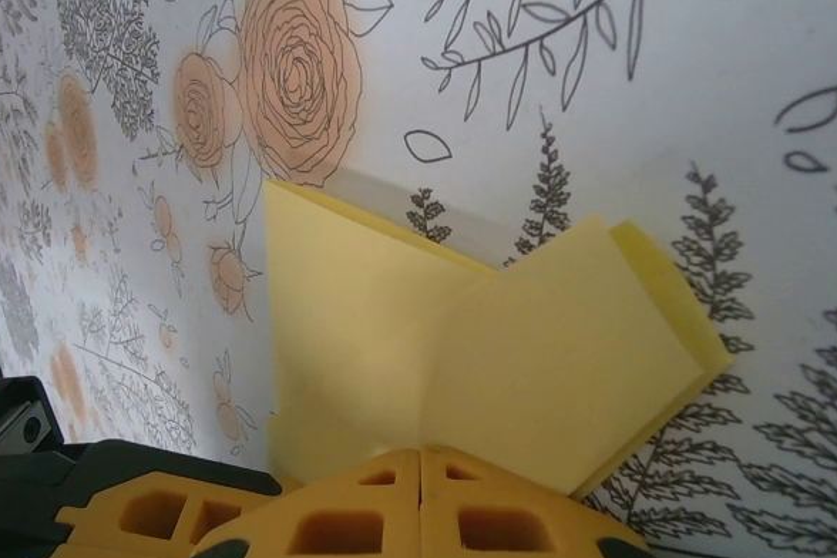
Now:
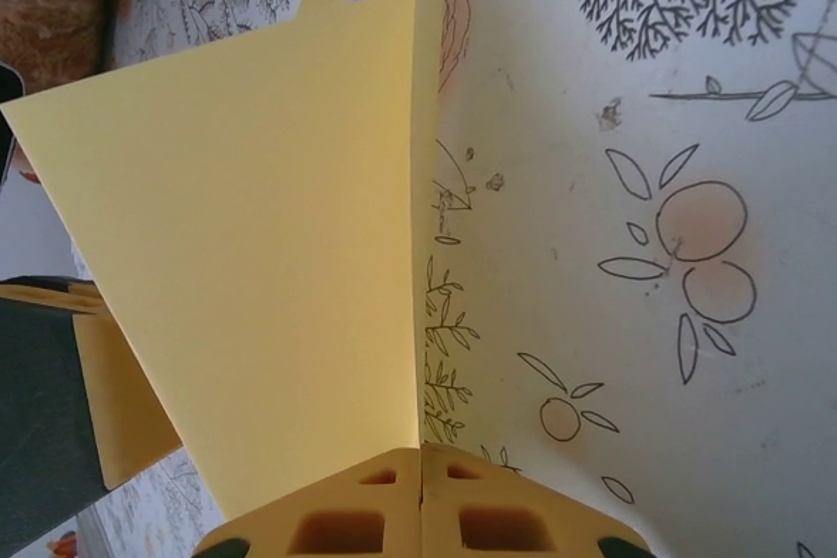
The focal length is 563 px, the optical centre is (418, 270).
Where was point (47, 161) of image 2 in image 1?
out of view
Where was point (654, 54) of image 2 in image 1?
[135, 138]
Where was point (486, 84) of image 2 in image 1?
[104, 159]
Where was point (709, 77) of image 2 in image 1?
[147, 148]
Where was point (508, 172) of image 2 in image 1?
[121, 206]
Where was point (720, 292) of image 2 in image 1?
[174, 248]
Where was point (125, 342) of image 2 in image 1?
out of view
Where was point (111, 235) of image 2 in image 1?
out of view
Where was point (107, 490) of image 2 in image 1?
moved
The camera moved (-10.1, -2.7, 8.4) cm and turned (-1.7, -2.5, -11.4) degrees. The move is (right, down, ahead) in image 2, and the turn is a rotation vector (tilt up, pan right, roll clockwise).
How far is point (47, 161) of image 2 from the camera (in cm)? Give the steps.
Same point in image 1: out of view, so can't triangulate
Depth by eye: about 11.7 cm
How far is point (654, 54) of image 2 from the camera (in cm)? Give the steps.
Same point in image 1: (135, 138)
Lens distortion: small
Corrected for the turn = (135, 138) rotated by (1.7, 2.5, 11.4) degrees = (195, 73)
Parallax in x = 195 - 654 = -459 px
Pixels from centre = 195 - 418 = -223 px
Depth = (focal length * move right - pixels from centre * move ahead) / parallax = (563 * (-10.1) - (-223) * 8.4) / (-459) = (-5686.3 - (-1873.2)) / (-459) = -3813.1 / (-459) = 8.3 cm
